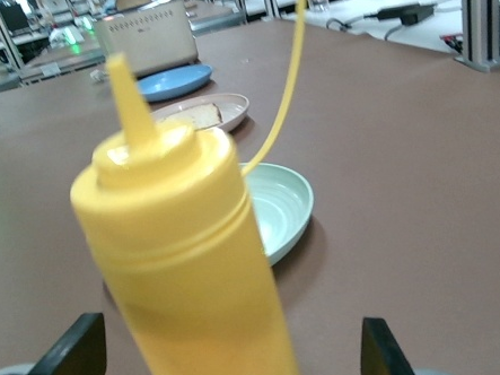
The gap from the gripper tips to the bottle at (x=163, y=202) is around 2.4 inches.
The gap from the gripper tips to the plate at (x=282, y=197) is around 10.4 inches.
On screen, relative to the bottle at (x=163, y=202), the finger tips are lower.
